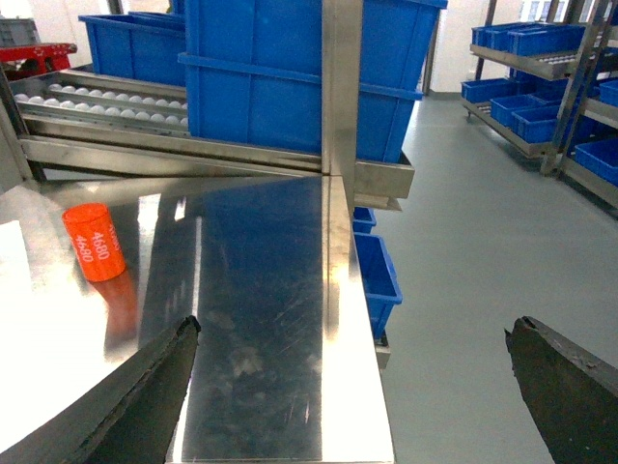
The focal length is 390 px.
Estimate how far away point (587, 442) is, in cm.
7.4
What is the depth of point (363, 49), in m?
0.71
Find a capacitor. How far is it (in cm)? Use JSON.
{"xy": [94, 242], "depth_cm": 43.3}
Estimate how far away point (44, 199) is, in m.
0.67
